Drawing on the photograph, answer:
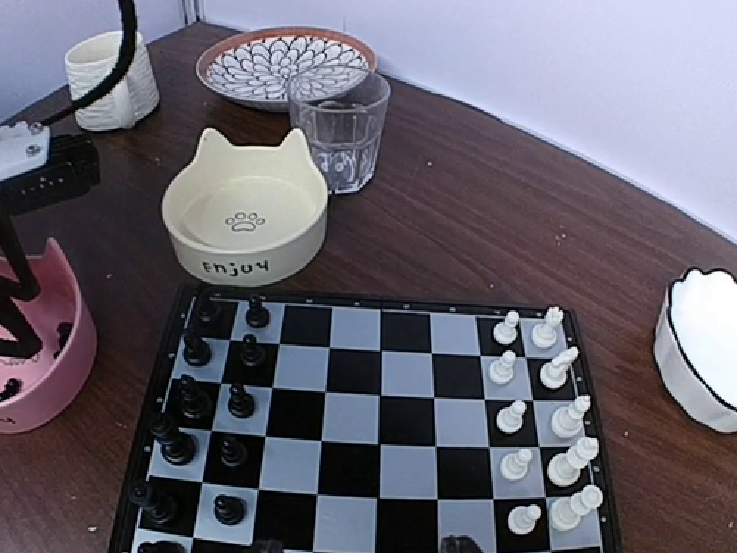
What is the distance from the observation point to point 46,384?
0.252 meters

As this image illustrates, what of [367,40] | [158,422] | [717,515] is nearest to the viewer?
[158,422]

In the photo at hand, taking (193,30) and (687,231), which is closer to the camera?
(687,231)

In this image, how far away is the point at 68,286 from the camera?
0.311 metres

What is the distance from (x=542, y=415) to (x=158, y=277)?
0.288m

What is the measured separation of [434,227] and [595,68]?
0.267 m

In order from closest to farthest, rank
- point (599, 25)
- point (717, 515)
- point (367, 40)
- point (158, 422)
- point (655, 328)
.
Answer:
1. point (158, 422)
2. point (717, 515)
3. point (655, 328)
4. point (599, 25)
5. point (367, 40)

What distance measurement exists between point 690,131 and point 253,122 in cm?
46.7

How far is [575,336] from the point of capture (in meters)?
0.327

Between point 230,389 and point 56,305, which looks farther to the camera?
point 56,305

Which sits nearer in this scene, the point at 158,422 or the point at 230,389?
the point at 158,422

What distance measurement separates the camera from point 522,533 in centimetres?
23.4

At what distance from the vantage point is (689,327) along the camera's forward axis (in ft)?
1.120

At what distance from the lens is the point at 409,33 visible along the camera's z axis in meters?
0.571

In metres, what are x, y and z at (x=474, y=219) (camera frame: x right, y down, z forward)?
(0.091, -0.049, 0.423)

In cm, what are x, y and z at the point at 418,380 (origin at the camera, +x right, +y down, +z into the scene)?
(3.0, 6.3, 29.8)

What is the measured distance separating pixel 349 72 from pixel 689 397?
378mm

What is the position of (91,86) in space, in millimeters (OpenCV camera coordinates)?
(-285, -201, 439)

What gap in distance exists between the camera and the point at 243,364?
0.296m

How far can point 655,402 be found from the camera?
31.4cm

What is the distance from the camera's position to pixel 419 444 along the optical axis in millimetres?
269

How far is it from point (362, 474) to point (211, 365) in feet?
0.373

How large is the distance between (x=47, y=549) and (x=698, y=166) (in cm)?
65.6
